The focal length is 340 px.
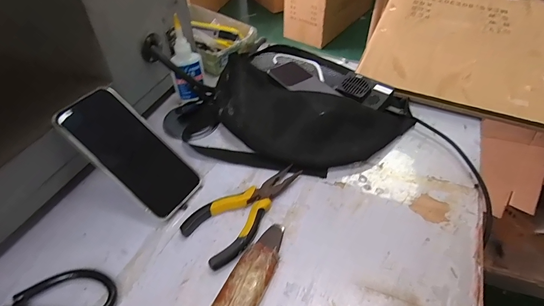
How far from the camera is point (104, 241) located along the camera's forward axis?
36.8cm

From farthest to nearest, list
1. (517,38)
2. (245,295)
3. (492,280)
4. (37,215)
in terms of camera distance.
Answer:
1. (492,280)
2. (517,38)
3. (37,215)
4. (245,295)

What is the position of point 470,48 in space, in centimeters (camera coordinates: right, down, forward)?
(36.4, -19.1, 62.0)

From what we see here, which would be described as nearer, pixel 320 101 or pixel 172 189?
pixel 172 189

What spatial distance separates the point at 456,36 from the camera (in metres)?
0.656

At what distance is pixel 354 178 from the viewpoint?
1.399 ft

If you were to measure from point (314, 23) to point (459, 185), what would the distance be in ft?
6.243

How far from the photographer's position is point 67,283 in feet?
1.110

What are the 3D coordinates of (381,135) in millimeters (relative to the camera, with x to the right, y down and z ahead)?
(151, -24, 466)

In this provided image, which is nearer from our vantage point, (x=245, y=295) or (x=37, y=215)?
(x=245, y=295)

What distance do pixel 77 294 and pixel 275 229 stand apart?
20.8 cm

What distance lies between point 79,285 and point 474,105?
55.7 cm

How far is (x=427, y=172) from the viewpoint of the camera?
0.436 meters

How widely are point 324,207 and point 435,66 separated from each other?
13.52 inches

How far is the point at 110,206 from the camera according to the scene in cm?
39.7

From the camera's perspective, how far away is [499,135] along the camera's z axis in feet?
2.247

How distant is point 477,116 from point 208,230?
0.422 metres

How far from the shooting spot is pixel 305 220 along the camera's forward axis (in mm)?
387

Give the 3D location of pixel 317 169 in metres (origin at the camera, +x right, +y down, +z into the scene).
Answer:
(0.059, 0.021, 0.433)

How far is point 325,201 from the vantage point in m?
0.406

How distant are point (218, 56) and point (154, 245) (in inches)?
12.71

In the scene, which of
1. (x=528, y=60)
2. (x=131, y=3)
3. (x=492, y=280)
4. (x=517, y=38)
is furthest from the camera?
(x=492, y=280)

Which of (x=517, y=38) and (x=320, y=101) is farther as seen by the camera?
(x=517, y=38)
